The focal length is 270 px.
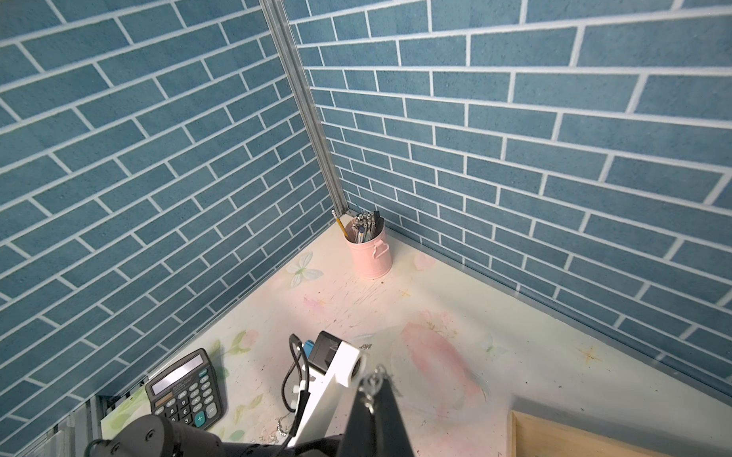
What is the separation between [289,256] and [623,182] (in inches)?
29.97

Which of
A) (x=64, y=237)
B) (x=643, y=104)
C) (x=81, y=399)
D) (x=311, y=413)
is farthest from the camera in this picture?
(x=81, y=399)

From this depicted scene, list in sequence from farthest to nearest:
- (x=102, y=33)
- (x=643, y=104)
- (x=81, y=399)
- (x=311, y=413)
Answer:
(x=81, y=399), (x=102, y=33), (x=643, y=104), (x=311, y=413)

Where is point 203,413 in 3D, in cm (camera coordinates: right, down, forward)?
(-30.4, 32.3, 49.0)

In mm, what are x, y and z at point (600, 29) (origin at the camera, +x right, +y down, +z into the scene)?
(235, -186, 271)

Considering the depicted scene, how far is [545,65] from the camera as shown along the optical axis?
318 mm

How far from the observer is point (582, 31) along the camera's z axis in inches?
11.03

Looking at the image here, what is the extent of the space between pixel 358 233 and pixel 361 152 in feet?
0.783

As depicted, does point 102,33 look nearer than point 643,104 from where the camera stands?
No

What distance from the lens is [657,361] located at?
42.1 cm

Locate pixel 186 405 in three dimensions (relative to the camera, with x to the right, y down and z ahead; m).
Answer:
(-0.346, 0.319, 0.506)

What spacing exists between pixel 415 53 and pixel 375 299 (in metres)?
0.450

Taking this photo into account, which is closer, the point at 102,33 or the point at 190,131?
the point at 102,33

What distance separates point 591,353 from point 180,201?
829 mm

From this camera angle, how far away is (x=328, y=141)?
754 millimetres

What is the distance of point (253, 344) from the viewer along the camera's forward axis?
58.8cm

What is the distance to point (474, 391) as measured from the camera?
0.438 meters

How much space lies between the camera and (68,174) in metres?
0.452

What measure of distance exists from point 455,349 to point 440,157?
0.337m

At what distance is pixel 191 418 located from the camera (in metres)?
0.489

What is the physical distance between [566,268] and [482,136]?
0.829 ft

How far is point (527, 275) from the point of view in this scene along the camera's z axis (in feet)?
1.686

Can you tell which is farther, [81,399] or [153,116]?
[81,399]
